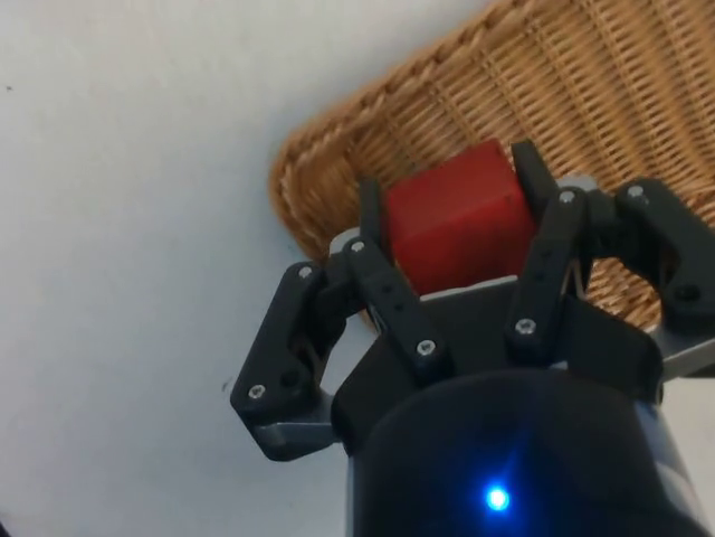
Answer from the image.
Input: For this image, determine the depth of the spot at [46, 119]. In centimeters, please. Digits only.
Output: 36.5
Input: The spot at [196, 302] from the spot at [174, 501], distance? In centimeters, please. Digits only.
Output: 18.9
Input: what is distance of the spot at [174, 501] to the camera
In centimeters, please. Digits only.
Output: 52.5
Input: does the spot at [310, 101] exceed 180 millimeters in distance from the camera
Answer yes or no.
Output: Yes.
